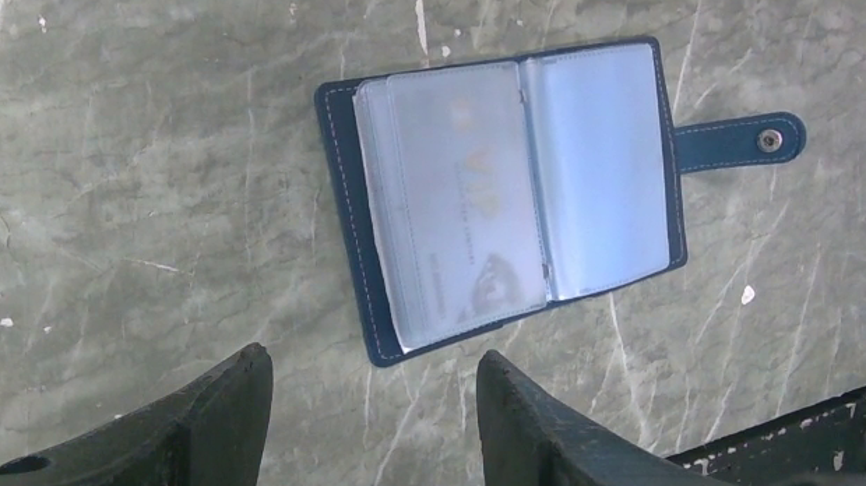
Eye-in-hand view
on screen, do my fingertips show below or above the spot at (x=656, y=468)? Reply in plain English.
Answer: In the photo, the fingertips are above the spot at (x=656, y=468).
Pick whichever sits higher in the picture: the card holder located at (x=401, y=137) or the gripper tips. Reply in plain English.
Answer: In the picture, the card holder located at (x=401, y=137) appears higher than the gripper tips.
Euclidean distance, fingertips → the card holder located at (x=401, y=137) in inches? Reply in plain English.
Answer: The card holder located at (x=401, y=137) is 3.6 inches away.
